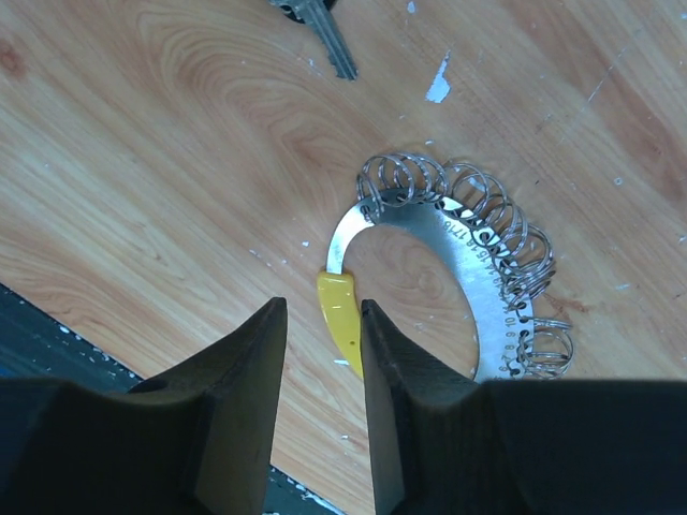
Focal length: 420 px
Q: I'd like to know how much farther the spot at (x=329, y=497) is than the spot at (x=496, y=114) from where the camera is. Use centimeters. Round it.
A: Seen from the camera, the spot at (x=329, y=497) lies further off than the spot at (x=496, y=114) by about 12 cm.
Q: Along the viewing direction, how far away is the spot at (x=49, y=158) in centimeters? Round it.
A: The camera sees the spot at (x=49, y=158) at a depth of 19 cm.
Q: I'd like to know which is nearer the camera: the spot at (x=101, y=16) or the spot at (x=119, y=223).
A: Between the spot at (x=101, y=16) and the spot at (x=119, y=223), the one that comes first in depth is the spot at (x=101, y=16).
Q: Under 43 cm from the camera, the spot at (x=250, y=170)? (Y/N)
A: Y.
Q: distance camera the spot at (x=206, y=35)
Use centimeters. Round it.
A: The scene depth at the spot at (x=206, y=35) is 16 cm.
